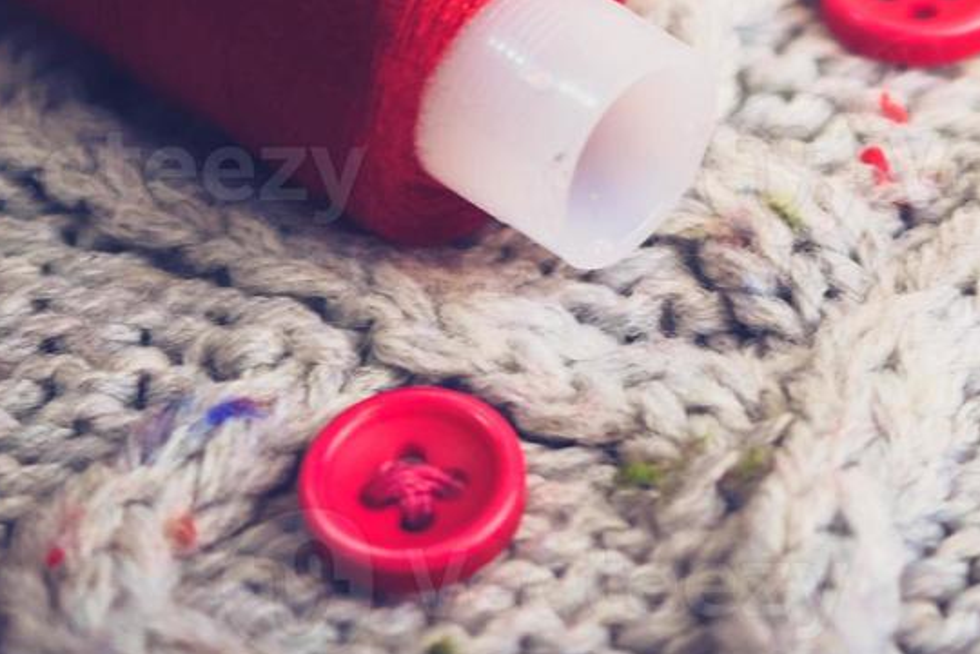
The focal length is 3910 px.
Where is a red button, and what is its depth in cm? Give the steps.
Position in the image: (412, 489)
Edge pixels: (302, 502), (525, 469)
Size in the image = √((525 - 302)² + (502 - 469)²) = 225 px
True size ≈ 1.1 cm
Depth = focal length × true size / size in the image = 3910 × 1.1 / 225 = 19.1 cm
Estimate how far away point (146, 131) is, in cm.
20.6
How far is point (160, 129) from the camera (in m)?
0.21
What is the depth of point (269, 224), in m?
0.20
